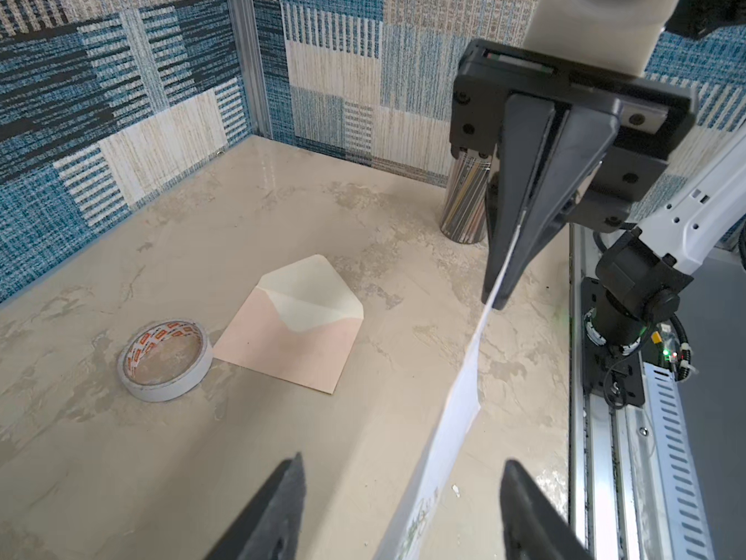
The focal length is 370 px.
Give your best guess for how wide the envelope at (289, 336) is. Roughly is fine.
About 161 mm
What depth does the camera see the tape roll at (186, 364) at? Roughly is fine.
About 444 mm
